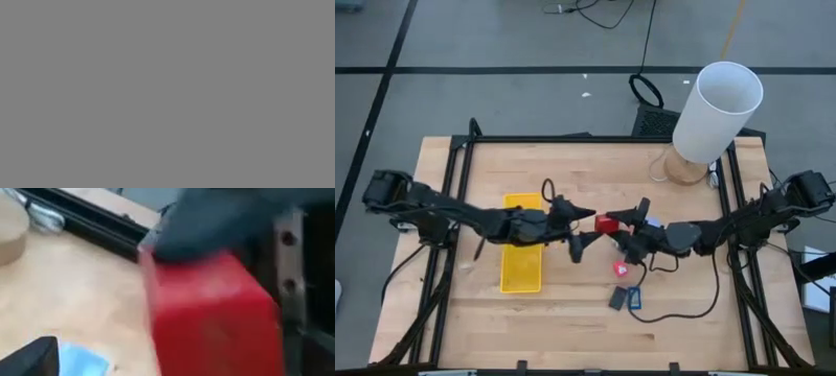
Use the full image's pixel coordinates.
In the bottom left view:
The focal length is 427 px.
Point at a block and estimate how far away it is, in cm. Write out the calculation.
Pixel: (217, 357)
Edge pixels: (158, 363), (281, 342)
Span in pixels = √((281 - 158)² + (363 - 342)²) = 125 px
Physical span ≈ 2.8 cm
Depth = focal length · physical span / span in pixels = 427 · 2.8 / 125 = 9.6 cm
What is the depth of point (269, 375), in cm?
9.7
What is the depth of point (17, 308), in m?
0.43
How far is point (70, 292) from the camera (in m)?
0.48
